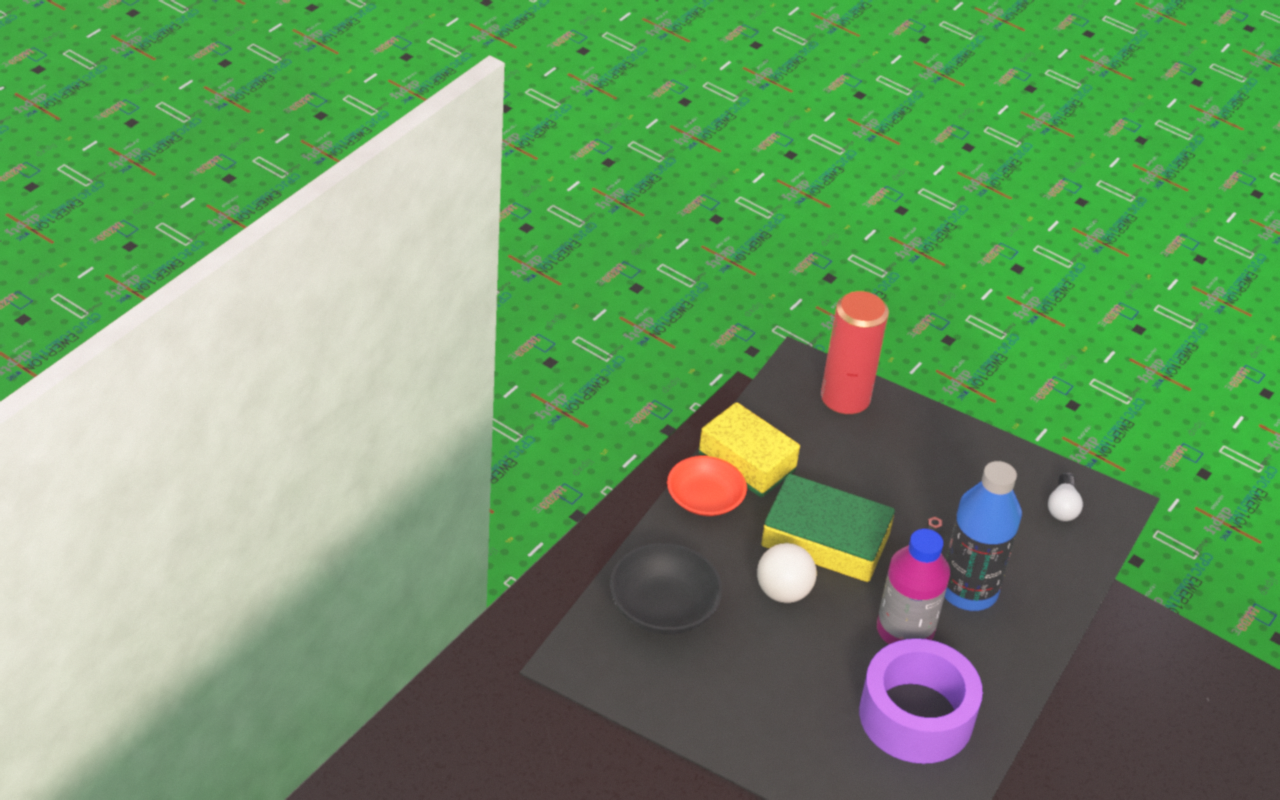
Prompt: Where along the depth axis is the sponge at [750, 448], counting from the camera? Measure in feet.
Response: Around 7.3 ft

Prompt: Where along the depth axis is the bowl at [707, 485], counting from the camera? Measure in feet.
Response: Around 7.3 ft

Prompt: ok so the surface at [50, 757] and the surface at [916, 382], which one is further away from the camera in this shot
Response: The surface at [916, 382]

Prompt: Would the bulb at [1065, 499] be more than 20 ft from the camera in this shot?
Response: Nope

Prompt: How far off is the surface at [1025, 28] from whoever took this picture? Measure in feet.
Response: Around 13.7 ft

